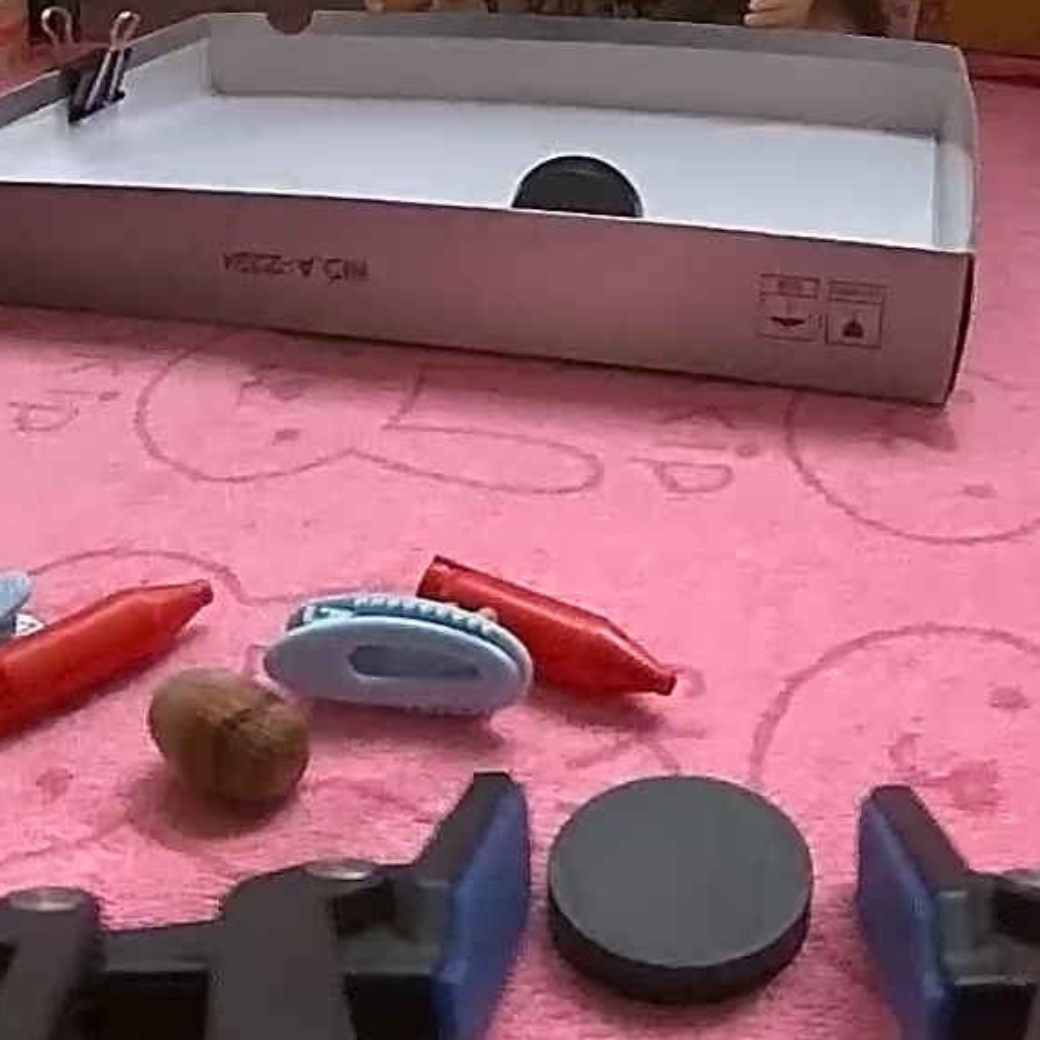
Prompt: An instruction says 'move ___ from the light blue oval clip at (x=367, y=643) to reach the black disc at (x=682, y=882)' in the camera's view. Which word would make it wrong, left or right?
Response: Left

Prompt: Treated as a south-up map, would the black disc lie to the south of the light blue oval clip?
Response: No

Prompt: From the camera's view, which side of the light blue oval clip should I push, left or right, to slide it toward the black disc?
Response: Left

